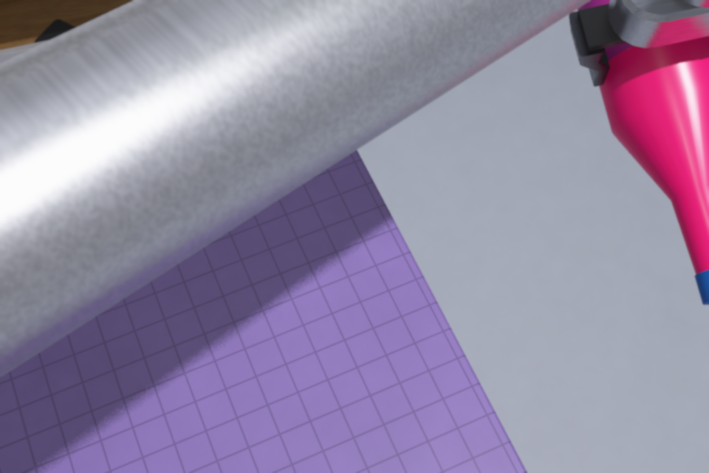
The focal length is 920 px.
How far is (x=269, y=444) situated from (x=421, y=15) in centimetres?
39.0

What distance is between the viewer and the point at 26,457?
0.55 metres

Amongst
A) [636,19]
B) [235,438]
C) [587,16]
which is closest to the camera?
[636,19]

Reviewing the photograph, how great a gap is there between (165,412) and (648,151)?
328 millimetres

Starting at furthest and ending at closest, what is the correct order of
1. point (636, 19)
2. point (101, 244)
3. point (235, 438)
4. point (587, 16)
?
point (235, 438), point (587, 16), point (636, 19), point (101, 244)

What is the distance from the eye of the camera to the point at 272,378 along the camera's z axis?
569mm

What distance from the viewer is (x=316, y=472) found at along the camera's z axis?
1.777ft

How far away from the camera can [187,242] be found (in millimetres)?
189

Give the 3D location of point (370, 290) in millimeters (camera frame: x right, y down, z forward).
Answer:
(10, 35, 597)

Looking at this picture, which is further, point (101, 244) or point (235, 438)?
point (235, 438)

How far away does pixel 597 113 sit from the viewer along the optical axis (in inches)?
66.61

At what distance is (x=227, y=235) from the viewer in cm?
61.7

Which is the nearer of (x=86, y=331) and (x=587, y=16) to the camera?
(x=587, y=16)

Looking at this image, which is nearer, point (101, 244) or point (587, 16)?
point (101, 244)

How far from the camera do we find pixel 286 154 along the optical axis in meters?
0.20

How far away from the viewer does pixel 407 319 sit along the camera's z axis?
587 mm

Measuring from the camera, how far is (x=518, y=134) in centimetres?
167.0

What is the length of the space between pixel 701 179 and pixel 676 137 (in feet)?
0.09

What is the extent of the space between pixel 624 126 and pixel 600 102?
3.965 feet

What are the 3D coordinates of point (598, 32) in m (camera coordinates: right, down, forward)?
(0.132, -0.110, 0.498)

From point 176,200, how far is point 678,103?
0.41 metres

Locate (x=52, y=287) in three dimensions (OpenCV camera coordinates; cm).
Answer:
(-5.5, 0.9, 16.9)

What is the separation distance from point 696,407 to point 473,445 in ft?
3.29
